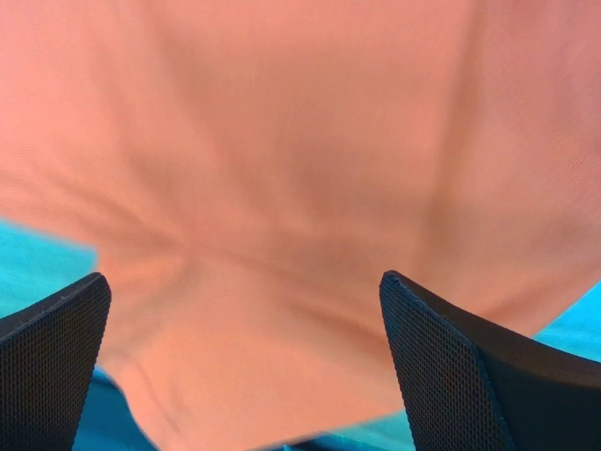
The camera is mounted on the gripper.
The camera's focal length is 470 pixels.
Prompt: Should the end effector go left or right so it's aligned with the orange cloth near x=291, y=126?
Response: right

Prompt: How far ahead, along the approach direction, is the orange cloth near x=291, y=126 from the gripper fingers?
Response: approximately 89mm

